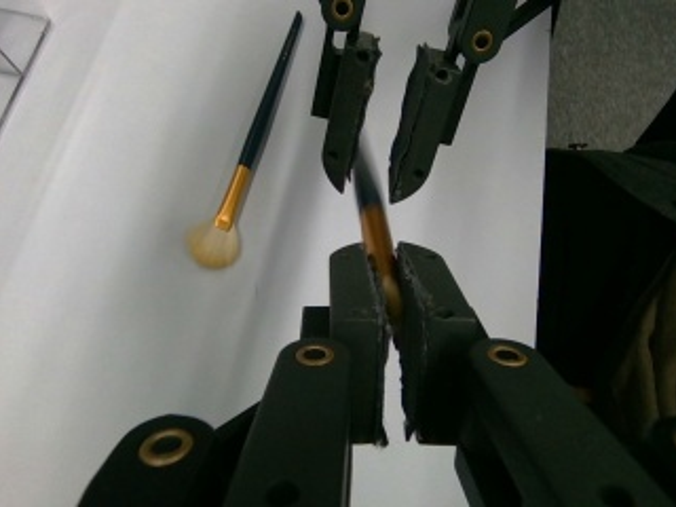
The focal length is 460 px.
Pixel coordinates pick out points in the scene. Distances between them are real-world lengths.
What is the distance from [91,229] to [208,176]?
6.3cm

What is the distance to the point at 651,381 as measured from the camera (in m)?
0.291

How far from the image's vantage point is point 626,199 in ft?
1.135

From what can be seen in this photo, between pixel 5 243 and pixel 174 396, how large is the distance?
116 millimetres

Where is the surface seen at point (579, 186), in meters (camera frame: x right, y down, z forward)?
(0.192, -0.053, 0.360)

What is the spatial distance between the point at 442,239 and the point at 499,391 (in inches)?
7.03

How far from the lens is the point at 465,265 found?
0.233 m

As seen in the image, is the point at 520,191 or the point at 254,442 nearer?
the point at 254,442

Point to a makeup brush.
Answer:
(377,218)

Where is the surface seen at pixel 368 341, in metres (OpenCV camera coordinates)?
(0.005, 0.015, 0.078)

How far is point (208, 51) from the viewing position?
265 millimetres

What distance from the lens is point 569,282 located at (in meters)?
0.344

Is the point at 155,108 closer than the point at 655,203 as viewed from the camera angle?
Yes

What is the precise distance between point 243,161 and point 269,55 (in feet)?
0.239

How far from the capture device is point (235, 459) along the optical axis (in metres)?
0.064

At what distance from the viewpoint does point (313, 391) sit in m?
0.064

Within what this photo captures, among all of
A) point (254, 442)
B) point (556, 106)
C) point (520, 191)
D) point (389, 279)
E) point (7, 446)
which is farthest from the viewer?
point (556, 106)

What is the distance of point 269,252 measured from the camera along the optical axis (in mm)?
232
